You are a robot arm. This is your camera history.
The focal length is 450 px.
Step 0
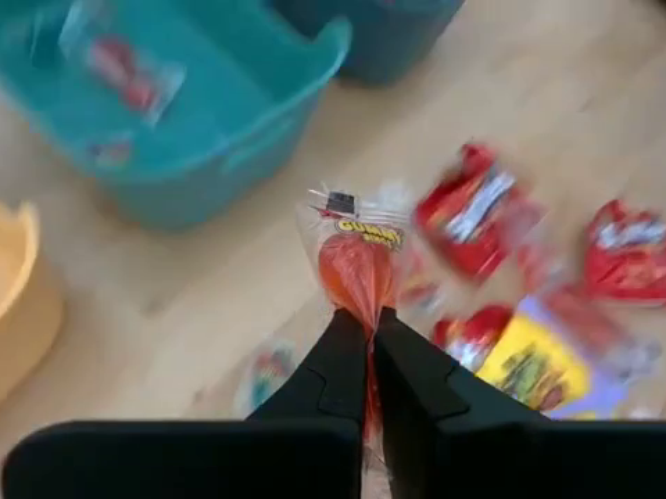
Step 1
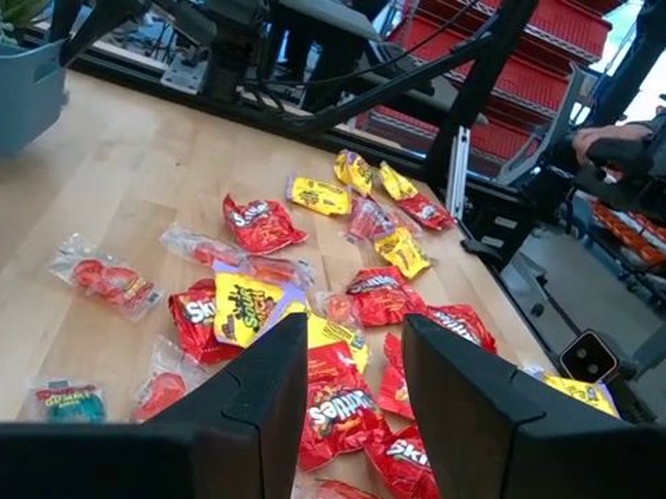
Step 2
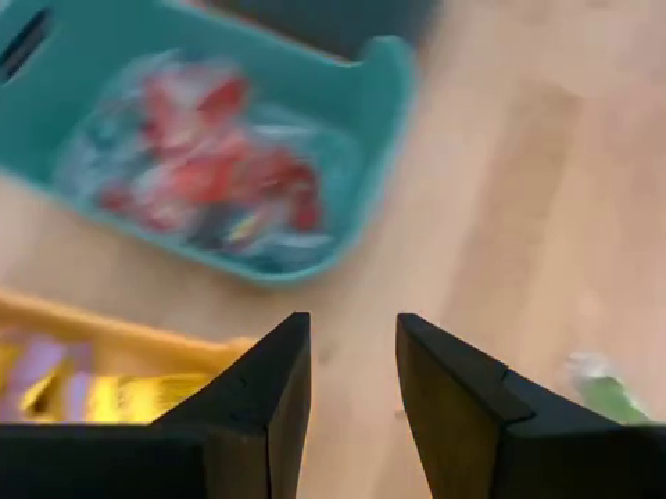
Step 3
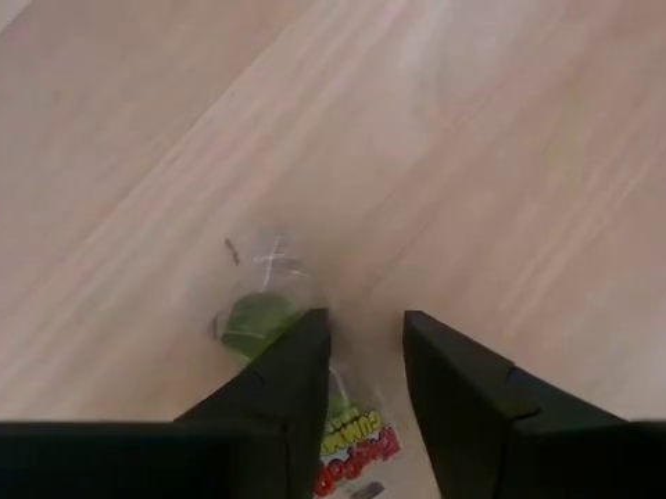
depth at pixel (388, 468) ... 8.7 centimetres
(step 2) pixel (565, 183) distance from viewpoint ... 30.0 centimetres
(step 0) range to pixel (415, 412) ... 6.3 centimetres
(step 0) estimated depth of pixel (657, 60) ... 40.1 centimetres
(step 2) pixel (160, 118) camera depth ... 25.9 centimetres
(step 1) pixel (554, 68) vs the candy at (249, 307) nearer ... the candy at (249, 307)
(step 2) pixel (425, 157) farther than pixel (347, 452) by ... 6.5 centimetres
